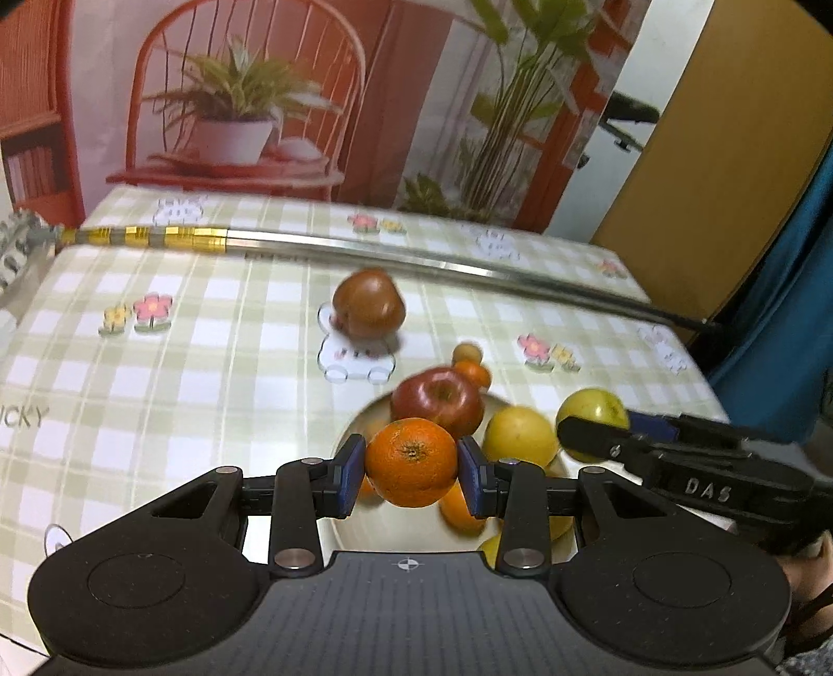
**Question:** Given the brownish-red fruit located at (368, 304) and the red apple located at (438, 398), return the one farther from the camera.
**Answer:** brownish-red fruit

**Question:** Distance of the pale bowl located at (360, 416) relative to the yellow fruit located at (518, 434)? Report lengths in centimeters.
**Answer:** 12.0

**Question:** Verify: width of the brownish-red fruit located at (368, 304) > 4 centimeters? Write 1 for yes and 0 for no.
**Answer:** 1

